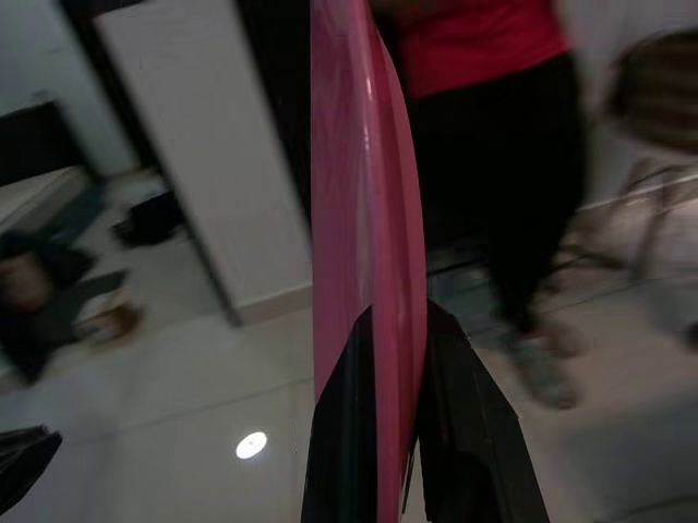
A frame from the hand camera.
How big is the depth gap between point (x=615, y=401) and point (x=469, y=418)?
Answer:
85.6 centimetres
How far does the camera sit from point (x=328, y=424)?
Answer:
7.0 centimetres
Is point (x=526, y=331) farther from the camera than point (x=371, y=229), or is it the other way around?
Answer:
point (x=526, y=331)
What is the depth value of point (x=639, y=87)?
Answer:
96.2 centimetres
I'm wondering how far point (x=328, y=424) is from point (x=554, y=336).
Answer:
110.5 centimetres
Quick one: depth of point (x=554, y=336)?
Answer:
104.6 centimetres
